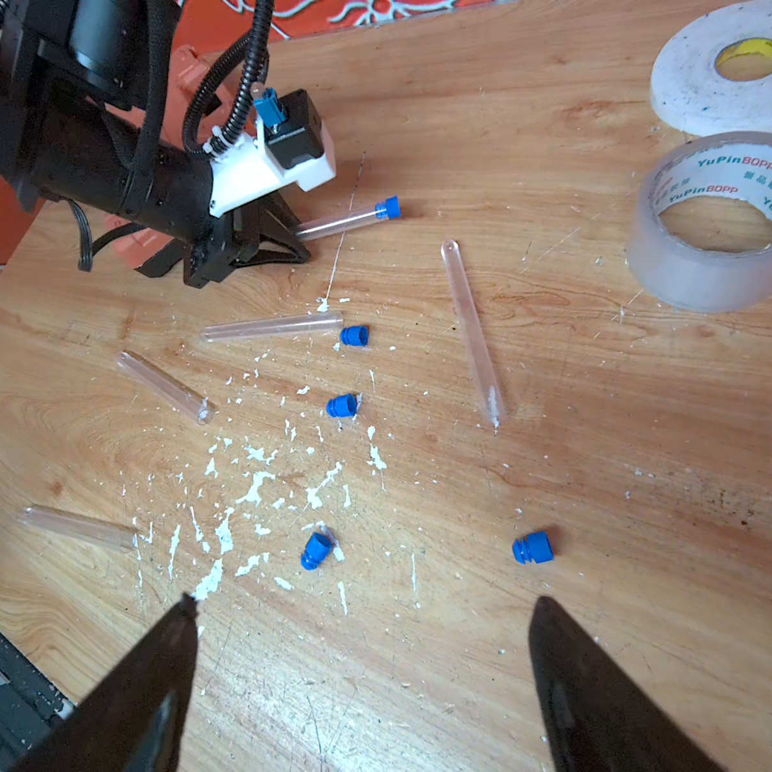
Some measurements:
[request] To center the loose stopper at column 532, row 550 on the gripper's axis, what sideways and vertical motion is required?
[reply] right: 9.5 cm; down: 10.9 cm
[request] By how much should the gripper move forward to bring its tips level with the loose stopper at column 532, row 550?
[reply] 12.1 cm
